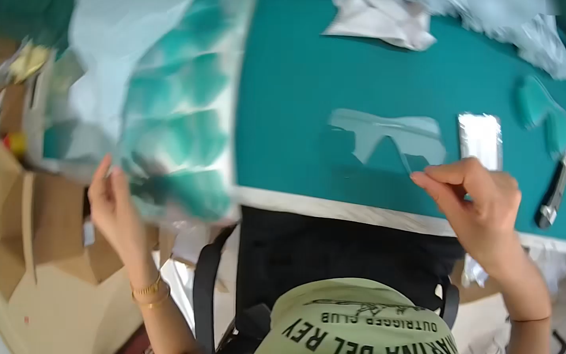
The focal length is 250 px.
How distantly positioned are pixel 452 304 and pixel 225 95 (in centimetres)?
54.6

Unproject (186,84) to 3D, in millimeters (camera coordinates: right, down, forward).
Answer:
(-117, -114, 265)

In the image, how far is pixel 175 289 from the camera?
3.263 ft

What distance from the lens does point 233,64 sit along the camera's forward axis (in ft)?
0.844

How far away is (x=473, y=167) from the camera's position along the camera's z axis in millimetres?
127

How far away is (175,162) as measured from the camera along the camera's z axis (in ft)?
0.927

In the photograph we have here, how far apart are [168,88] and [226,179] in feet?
0.457

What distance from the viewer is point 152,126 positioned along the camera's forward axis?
0.281 metres

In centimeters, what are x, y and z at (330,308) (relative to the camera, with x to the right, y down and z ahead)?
(4.9, 13.7, 22.7)

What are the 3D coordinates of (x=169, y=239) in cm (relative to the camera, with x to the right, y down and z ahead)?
(-46.3, 24.1, 89.5)

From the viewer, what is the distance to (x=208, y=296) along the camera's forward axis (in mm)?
417

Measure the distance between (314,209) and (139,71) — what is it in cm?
30.1

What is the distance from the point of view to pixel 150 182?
0.303m

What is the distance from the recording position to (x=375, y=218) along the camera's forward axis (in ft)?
0.911

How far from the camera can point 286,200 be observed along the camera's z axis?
0.286 meters
